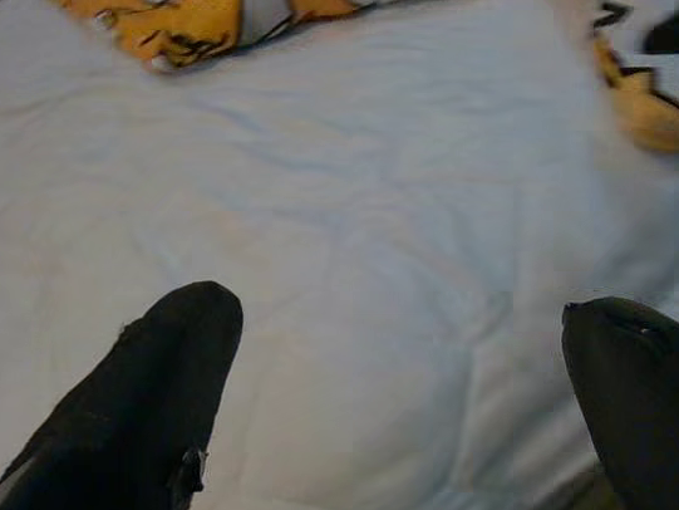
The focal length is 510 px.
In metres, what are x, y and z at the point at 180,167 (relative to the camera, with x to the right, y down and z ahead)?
(-0.141, -0.077, 0.462)

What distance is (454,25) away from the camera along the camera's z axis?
0.43 meters

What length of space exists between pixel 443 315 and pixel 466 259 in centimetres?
4.0

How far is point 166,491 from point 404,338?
9.70 inches

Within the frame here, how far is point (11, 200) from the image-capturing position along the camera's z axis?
535 millimetres

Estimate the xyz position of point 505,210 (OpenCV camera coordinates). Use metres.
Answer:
(0.106, -0.028, 0.326)

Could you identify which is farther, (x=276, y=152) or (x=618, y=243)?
(x=276, y=152)

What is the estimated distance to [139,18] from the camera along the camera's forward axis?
0.67 m

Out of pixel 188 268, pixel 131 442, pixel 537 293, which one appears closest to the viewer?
pixel 131 442

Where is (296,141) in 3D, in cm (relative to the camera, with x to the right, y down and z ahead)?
(-3.5, -9.3, 42.6)

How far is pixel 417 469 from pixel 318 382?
0.07 meters

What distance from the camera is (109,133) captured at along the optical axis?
1.776 feet

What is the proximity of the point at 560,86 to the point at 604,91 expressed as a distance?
0.098 feet

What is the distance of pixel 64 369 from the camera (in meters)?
0.37

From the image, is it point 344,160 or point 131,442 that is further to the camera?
point 344,160

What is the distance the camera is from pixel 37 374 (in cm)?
37.8

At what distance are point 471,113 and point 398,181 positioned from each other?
0.247ft

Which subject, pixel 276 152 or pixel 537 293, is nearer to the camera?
pixel 537 293

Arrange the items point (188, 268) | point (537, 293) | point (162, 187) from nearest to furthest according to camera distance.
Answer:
point (537, 293)
point (188, 268)
point (162, 187)

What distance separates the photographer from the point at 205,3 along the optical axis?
51.3 centimetres

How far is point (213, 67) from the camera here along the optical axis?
1.779 ft

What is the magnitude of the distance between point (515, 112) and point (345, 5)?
22.1 cm

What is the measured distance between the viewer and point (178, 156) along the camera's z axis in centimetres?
47.3
